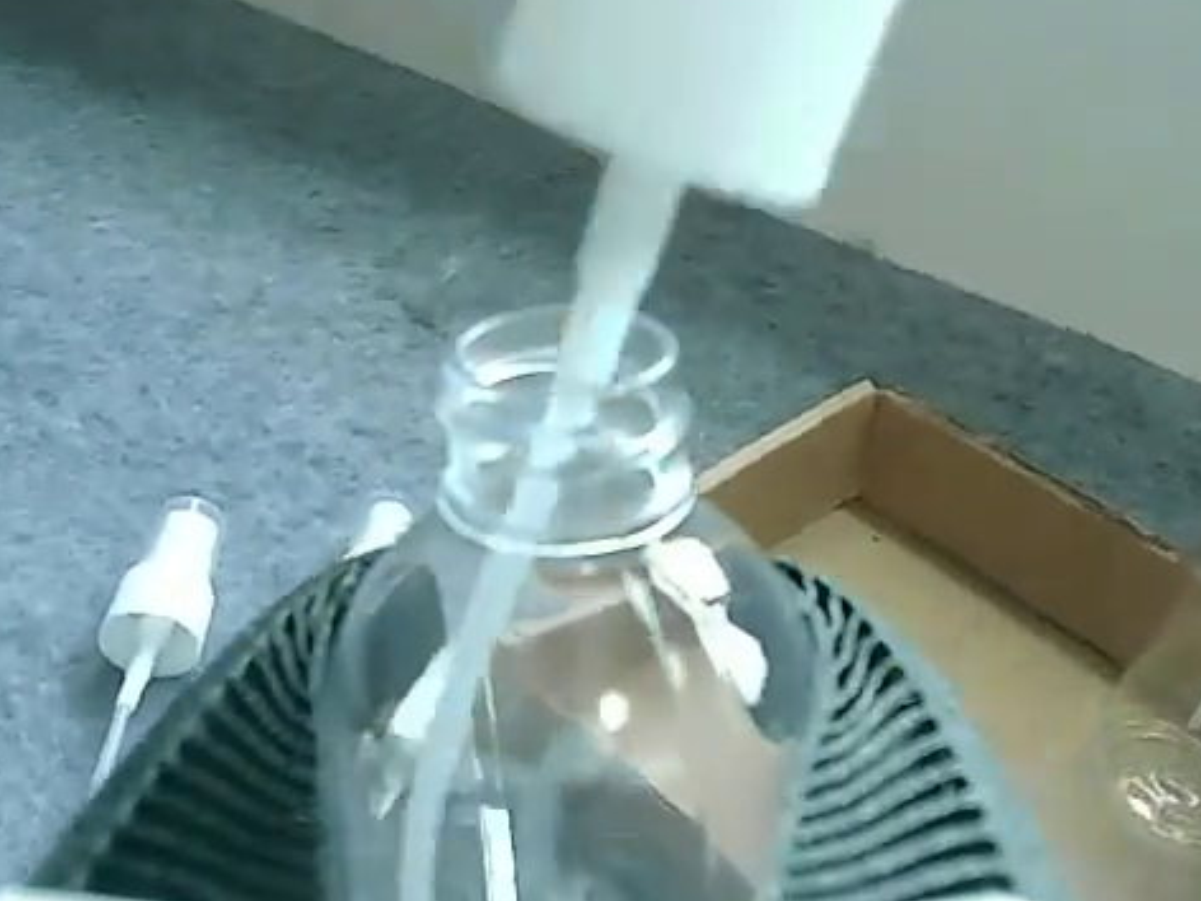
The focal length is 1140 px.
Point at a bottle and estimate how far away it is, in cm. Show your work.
Position in the image: (645, 701)
Endpoints: (334, 635), (810, 635)
Apparent span = 810 - 334 = 476 px
Actual span ≈ 4.2 cm
Distance = focal length · actual span / apparent span = 1140 · 4.2 / 476 = 10.1 cm
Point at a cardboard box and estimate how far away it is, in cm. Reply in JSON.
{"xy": [1019, 586], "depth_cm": 32.3}
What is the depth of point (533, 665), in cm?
9.5
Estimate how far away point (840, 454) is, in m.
0.338
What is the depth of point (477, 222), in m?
0.477
